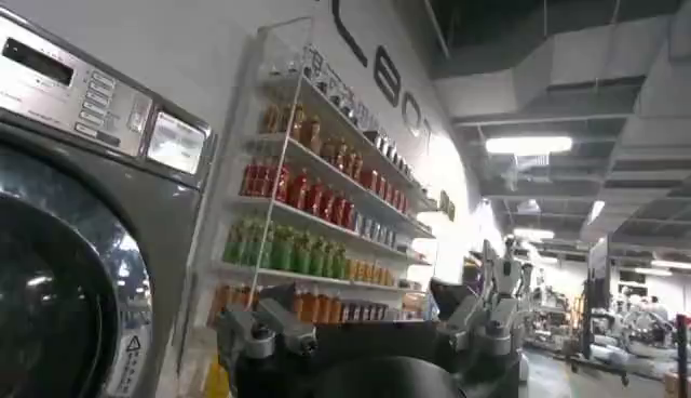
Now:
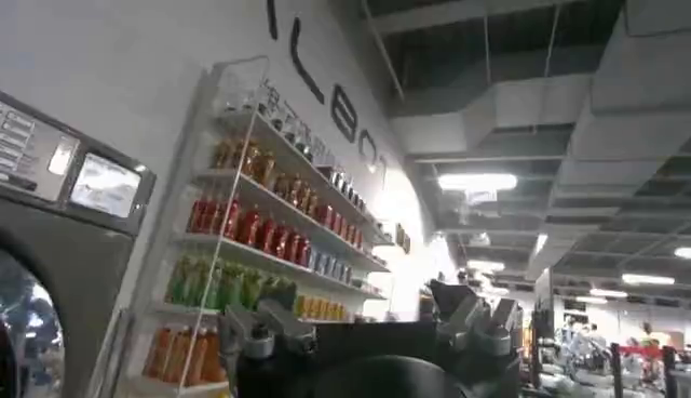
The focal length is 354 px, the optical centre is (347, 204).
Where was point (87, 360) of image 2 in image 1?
[170, 304]
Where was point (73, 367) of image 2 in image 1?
[160, 312]
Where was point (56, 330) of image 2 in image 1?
[143, 278]
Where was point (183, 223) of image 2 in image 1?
[236, 186]
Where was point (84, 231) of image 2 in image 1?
[161, 186]
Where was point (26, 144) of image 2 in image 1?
[109, 102]
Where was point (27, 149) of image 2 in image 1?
[110, 107]
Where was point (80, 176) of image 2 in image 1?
[154, 134]
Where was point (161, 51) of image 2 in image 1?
[208, 17]
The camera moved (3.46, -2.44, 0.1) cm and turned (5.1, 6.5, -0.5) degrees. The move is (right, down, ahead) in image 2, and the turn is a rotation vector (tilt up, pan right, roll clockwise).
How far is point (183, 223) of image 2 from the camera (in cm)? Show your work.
Match in image 1: (236, 186)
Lens distortion: small
With the camera's turn undone = (236, 186) rotated by (-5.1, -6.5, 0.5) degrees = (190, 216)
Parallax in x = 190 − 183 = 7 px, too small to triangulate
Depth by eye ≈ 165.6 cm
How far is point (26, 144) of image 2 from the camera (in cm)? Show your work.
Match in image 1: (109, 102)
Lens distortion: small
With the camera's turn undone = (109, 102) rotated by (-5.1, -6.5, 0.5) degrees = (53, 126)
Parallax in x = 53 − 26 = 27 px
Pixels from centre = 53 − 347 = -294 px
Depth = (focal length × move right − pixels from centre × move ahead) / parallax = (354 × 3.46 − (-294) × 0.1) / 27 = (1224.84 − (-29.4)) / 27 = 1254.24 / 27 = 46.5 cm
